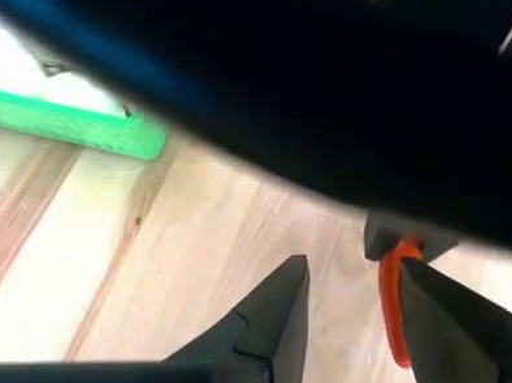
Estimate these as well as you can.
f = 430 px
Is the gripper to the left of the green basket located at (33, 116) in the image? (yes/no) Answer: No.
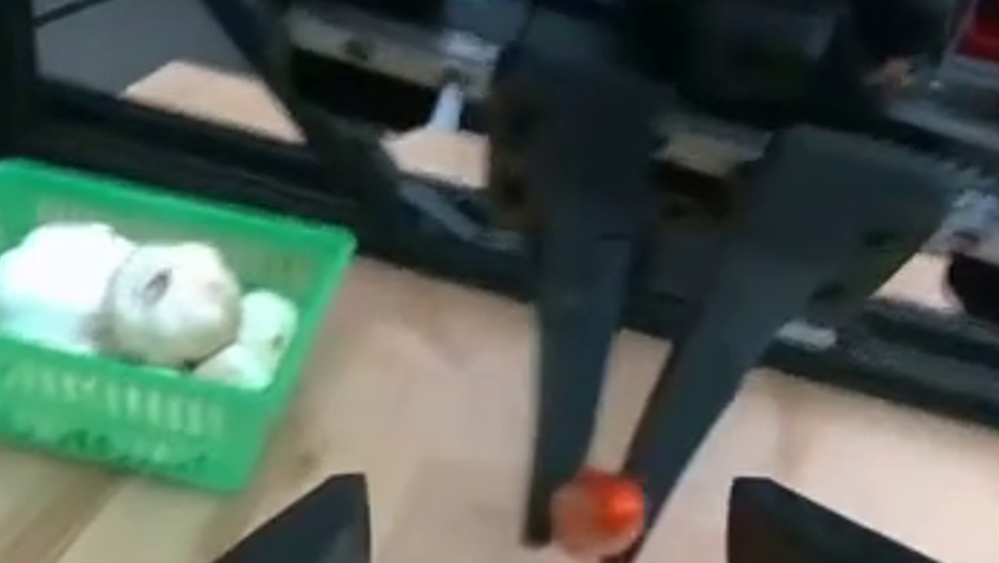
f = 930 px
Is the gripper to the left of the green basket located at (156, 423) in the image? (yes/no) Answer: No.
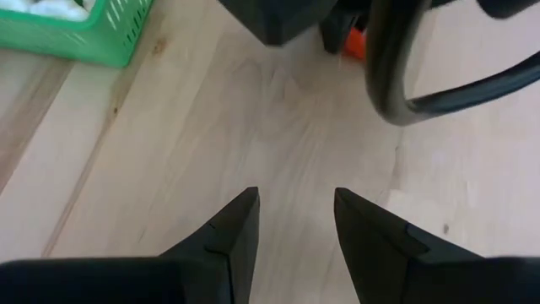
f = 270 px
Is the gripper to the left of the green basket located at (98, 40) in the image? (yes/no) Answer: No.
